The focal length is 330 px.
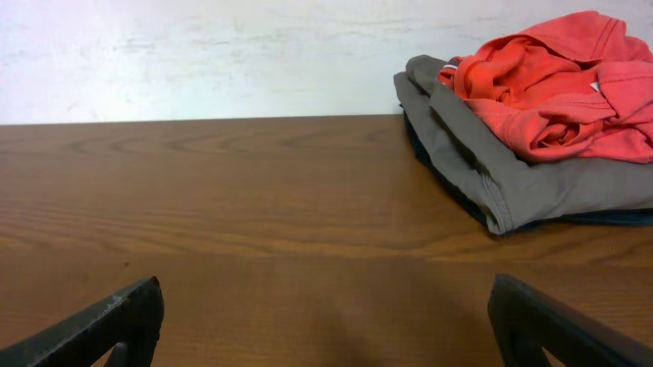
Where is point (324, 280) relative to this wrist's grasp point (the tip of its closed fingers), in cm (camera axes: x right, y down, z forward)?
(0.2, 5.6, 20.9)

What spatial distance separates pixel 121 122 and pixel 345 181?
0.515 m

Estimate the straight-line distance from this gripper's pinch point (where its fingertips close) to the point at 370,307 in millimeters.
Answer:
199

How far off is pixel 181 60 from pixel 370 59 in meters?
0.334

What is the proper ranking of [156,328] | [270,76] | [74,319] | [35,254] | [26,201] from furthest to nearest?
[270,76] > [26,201] > [35,254] > [156,328] > [74,319]

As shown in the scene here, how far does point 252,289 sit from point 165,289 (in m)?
0.084

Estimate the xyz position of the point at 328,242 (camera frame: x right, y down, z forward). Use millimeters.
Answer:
(5, 63, 345)

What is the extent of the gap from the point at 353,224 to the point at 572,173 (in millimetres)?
207

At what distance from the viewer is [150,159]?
531 millimetres

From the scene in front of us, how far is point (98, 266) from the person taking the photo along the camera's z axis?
0.339 m

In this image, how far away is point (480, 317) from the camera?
260 mm

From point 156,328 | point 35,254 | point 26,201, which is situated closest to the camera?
point 156,328

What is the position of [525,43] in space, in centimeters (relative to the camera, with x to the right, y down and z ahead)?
(23.8, -16.3, 38.6)

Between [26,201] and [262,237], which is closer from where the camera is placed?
[262,237]

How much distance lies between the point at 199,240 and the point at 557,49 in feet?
1.485

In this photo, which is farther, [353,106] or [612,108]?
[353,106]

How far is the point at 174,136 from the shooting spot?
595 mm

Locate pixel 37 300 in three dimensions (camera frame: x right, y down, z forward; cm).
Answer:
(-27.0, 11.2, 31.0)

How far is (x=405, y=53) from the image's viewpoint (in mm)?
537

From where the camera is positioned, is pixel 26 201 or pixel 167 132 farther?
pixel 167 132

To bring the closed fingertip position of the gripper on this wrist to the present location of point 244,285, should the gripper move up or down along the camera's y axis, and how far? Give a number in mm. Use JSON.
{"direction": "down", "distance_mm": 61}

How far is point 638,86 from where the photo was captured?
291mm

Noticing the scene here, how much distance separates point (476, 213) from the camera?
0.357 metres

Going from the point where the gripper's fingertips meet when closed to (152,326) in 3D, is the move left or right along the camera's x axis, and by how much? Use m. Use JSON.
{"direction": "left", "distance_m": 0.047}

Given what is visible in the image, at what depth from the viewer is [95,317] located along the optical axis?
0.231 feet

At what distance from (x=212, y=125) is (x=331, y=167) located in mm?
280

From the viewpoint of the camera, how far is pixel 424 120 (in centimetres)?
38.9
